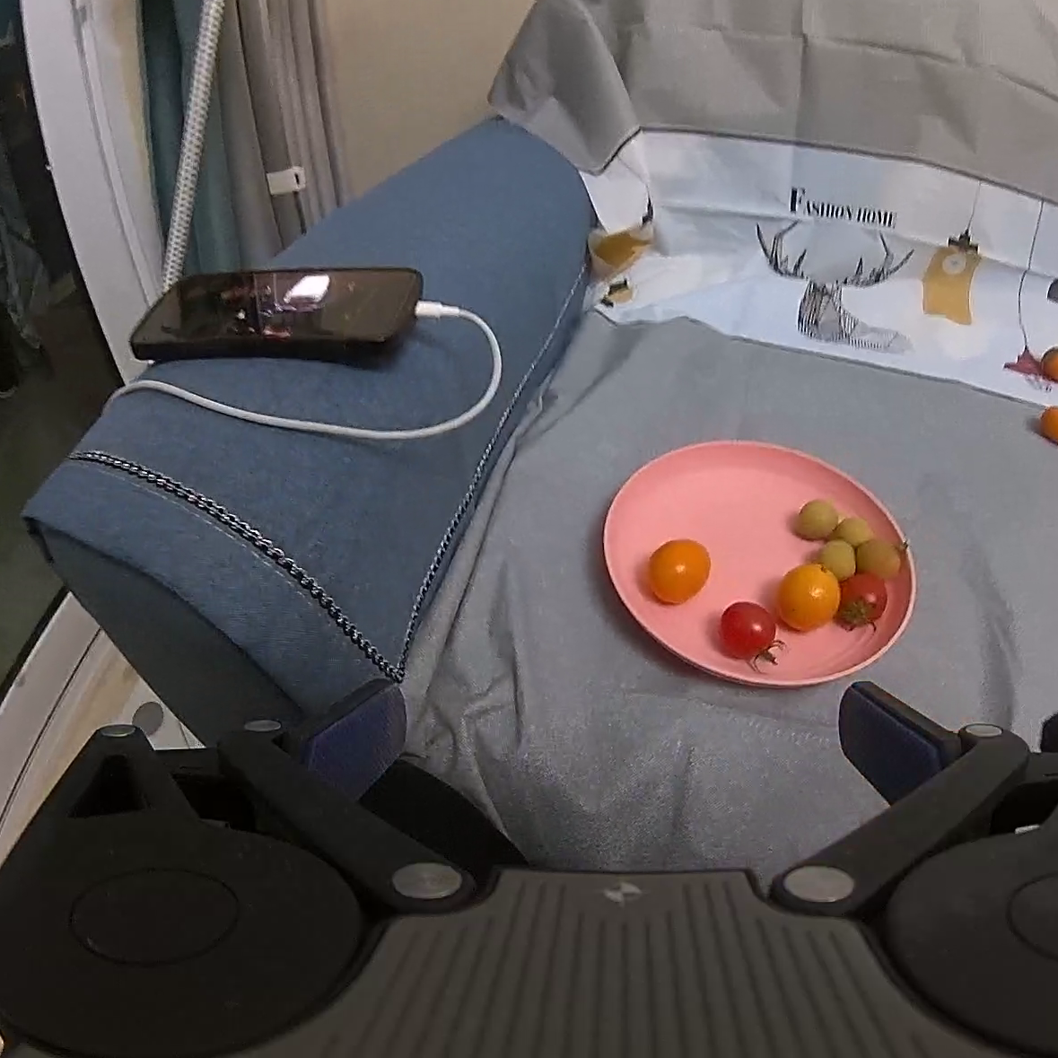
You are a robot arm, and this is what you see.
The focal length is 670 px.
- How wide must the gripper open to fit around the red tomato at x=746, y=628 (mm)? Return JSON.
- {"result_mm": 31}
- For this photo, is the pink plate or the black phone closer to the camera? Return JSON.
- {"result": "black phone"}
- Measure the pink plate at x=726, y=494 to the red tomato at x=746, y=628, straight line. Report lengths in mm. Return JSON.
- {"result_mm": 124}
